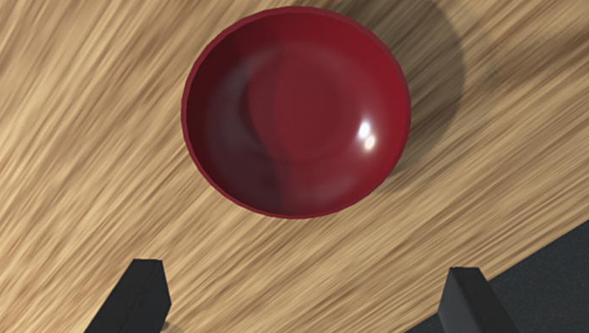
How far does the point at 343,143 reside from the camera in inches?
9.45

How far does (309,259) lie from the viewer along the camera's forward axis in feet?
0.99

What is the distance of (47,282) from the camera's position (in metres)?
0.31

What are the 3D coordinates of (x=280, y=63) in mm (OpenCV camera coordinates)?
(-8, -62, 214)

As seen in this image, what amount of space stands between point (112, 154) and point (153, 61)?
0.07m

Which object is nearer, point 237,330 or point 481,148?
point 481,148

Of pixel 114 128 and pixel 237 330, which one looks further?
pixel 237 330

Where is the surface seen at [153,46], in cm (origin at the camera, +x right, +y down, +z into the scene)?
(-8.3, -7.1, 21.2)

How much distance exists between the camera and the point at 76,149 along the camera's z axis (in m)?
0.25

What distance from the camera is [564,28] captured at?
0.21 m

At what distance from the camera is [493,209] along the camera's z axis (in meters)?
0.28

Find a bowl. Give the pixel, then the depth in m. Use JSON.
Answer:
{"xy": [296, 112], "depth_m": 0.230}

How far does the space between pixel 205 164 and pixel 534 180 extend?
241 mm

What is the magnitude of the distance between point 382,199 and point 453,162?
0.192ft

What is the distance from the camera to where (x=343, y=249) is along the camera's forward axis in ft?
0.97

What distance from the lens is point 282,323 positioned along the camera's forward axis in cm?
34.3

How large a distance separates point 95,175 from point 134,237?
6.0cm
